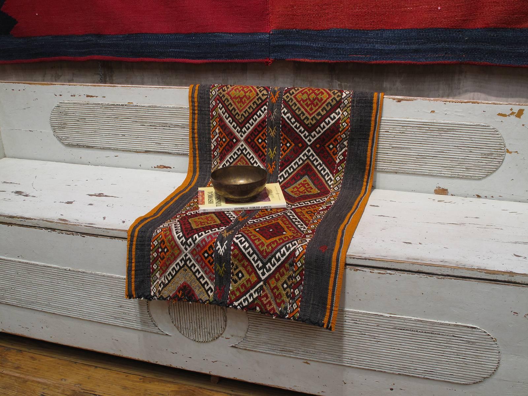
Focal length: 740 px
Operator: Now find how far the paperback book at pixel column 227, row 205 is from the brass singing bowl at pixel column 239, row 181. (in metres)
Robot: 0.13 metres
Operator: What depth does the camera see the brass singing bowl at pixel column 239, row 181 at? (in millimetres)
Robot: 2203 millimetres
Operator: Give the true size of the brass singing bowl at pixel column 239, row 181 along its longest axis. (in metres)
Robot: 0.15 metres
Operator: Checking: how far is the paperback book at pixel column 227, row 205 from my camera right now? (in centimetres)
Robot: 210 centimetres
